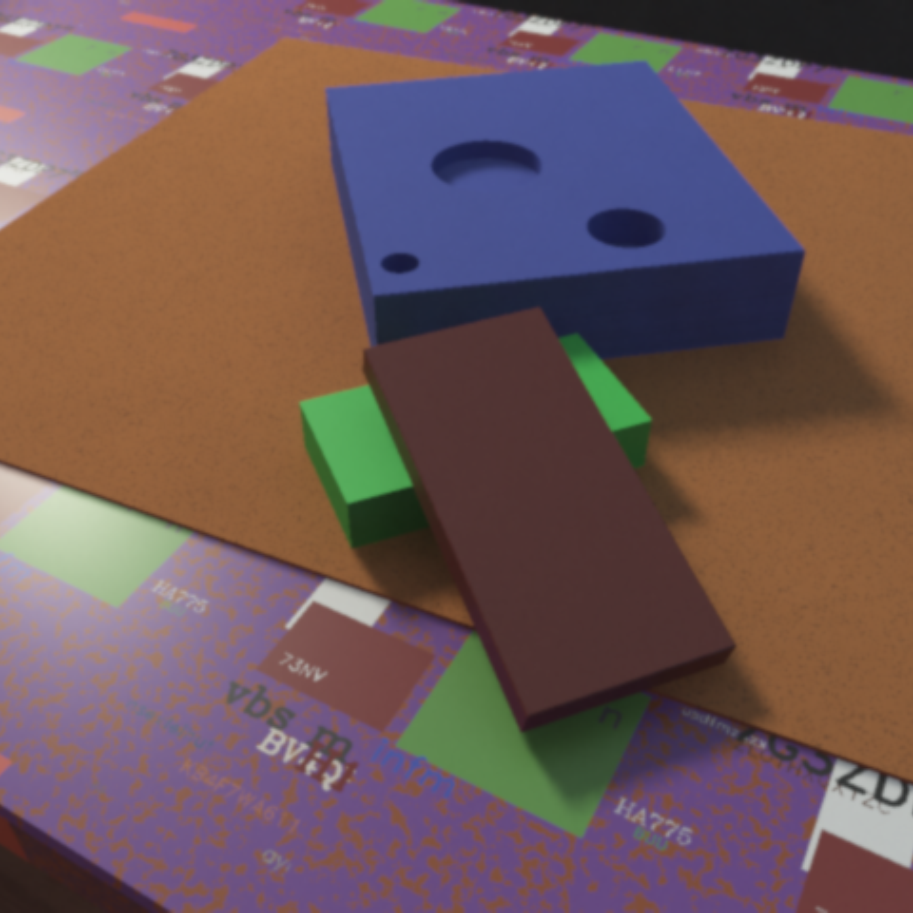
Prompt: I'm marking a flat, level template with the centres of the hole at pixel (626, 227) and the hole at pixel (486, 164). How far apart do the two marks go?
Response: 0.080 m.

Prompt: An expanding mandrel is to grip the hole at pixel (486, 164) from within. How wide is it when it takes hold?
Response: 0.050 m.

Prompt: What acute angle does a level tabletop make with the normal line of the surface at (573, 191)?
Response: 90°.

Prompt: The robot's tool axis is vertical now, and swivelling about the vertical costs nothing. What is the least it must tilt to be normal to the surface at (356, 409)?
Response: 0°.

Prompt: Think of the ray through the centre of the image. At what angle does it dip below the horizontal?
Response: 42°.

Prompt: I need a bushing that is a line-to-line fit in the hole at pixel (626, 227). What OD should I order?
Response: 0.032 m.

